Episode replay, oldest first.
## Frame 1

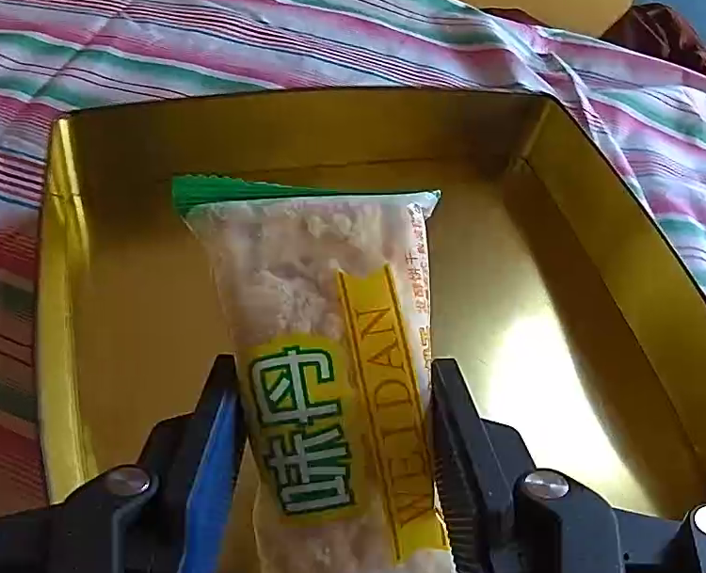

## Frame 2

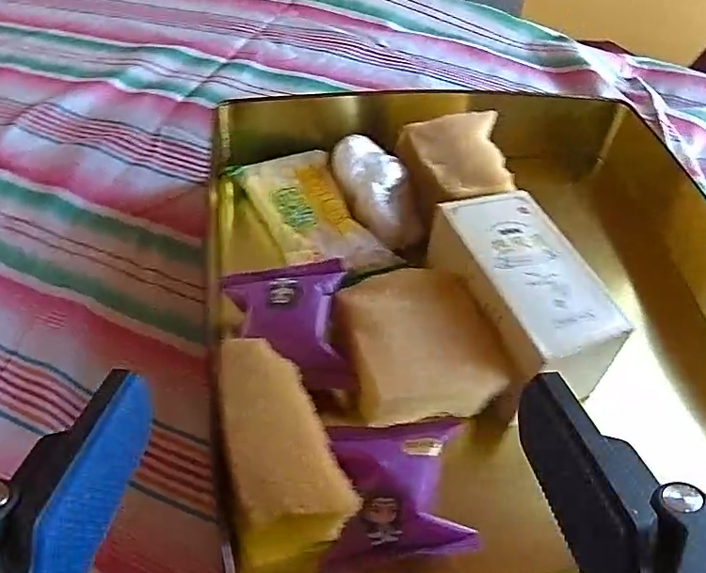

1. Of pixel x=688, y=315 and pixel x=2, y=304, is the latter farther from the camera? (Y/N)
N
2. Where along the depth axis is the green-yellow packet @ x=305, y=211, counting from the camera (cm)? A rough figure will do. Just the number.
29
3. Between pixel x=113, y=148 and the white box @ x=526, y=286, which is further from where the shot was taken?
pixel x=113, y=148
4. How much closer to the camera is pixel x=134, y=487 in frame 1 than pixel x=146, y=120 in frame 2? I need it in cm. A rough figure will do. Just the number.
29
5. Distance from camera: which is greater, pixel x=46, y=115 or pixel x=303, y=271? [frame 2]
pixel x=46, y=115
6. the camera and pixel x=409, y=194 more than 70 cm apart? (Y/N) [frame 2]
N
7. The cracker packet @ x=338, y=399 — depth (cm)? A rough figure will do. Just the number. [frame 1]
10
